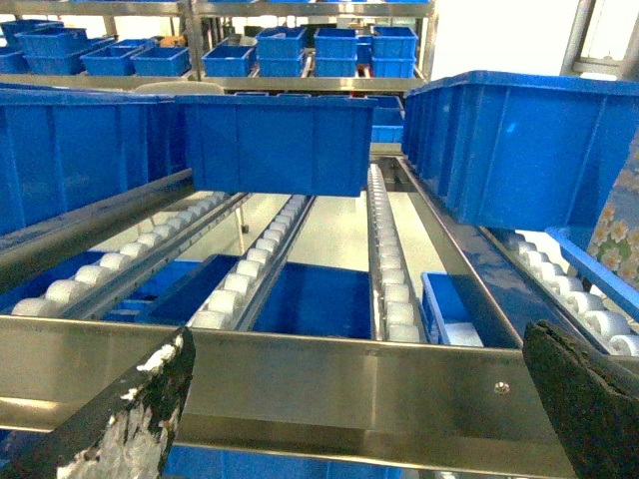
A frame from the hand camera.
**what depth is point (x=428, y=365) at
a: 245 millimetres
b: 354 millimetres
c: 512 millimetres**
a

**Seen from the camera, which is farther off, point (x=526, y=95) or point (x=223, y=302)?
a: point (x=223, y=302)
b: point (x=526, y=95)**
b

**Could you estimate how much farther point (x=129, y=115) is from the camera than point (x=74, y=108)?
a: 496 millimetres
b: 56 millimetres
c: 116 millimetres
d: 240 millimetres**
c

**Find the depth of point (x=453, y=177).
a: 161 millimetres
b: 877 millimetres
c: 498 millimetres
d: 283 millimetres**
c

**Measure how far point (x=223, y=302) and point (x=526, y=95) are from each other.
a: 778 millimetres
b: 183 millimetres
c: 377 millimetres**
c

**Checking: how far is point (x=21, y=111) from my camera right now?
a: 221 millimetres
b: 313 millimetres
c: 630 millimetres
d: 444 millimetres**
d

